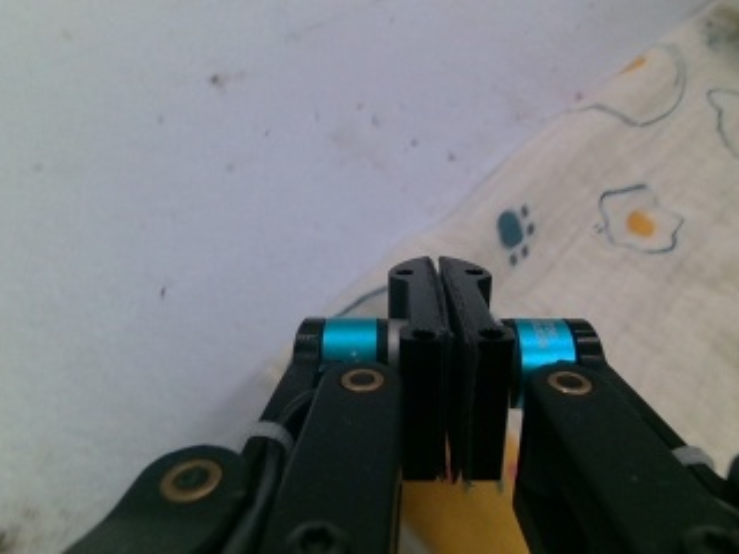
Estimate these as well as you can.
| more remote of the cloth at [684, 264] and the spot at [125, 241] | cloth at [684, 264] |
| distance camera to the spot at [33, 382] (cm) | 11.7 |
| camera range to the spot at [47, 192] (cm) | 14.6 |
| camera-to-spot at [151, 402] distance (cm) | 11.8 |
